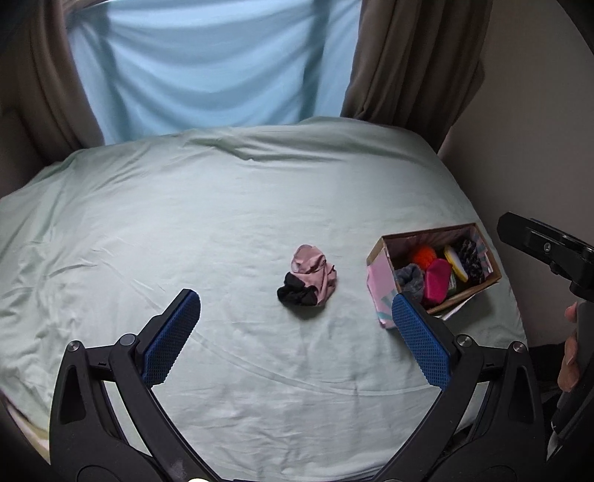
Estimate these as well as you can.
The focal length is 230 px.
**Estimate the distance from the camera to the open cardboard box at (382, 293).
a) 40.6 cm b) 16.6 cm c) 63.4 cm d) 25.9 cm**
a

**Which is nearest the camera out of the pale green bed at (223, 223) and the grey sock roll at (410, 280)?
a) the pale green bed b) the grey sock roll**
b

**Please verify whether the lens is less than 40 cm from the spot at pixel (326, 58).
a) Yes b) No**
b

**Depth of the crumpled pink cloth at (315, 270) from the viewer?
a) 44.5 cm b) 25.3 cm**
a

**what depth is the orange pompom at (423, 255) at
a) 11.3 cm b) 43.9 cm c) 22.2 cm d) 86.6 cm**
b

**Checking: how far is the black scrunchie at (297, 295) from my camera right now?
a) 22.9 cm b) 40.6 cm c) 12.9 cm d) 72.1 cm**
b

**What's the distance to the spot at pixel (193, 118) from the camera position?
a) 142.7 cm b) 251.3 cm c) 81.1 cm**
c

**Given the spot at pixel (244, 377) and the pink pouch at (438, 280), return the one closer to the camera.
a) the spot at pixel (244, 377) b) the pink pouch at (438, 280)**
a

